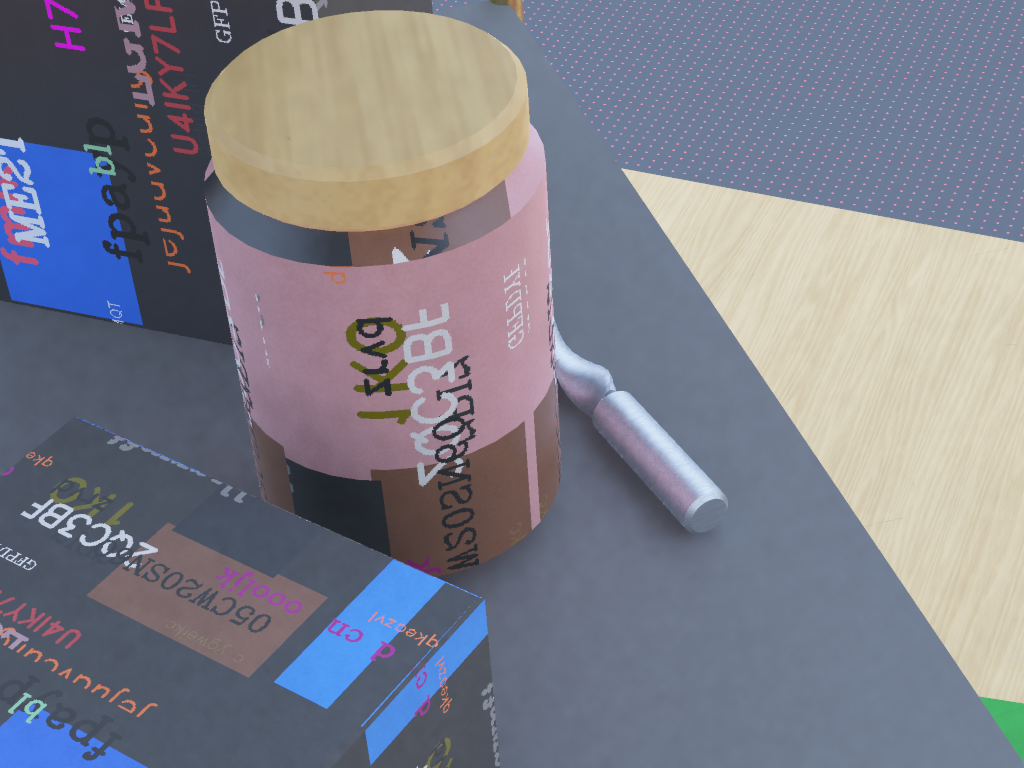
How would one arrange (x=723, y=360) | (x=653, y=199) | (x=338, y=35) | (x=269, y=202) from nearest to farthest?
(x=269, y=202), (x=338, y=35), (x=723, y=360), (x=653, y=199)

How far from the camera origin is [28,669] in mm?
337

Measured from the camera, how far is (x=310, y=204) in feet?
1.211

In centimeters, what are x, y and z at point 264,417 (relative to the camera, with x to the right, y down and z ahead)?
(-5.4, 0.7, 41.5)

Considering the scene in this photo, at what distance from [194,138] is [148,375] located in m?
0.070

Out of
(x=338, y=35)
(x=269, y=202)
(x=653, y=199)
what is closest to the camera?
(x=269, y=202)

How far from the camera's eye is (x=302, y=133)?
375 millimetres

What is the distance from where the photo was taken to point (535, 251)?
398 millimetres

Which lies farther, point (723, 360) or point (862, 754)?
point (723, 360)

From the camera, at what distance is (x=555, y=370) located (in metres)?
0.433

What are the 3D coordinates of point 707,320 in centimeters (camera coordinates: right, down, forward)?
(5.2, -1.7, 50.6)

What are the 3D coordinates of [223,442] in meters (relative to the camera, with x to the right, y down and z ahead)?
(-0.073, 0.015, 0.478)

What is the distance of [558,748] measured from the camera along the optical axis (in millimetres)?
396

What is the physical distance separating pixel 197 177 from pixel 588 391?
111mm

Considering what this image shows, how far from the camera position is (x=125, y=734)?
0.324m

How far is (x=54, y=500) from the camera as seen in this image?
0.372m

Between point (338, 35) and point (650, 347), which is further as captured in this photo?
point (650, 347)

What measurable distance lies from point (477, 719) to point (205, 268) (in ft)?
0.586

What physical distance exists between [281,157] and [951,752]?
18.2 centimetres

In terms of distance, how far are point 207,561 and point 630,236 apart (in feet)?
0.711

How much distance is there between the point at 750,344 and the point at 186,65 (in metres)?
0.555

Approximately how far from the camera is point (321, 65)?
0.395 metres

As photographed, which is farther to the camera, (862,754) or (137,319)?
(137,319)
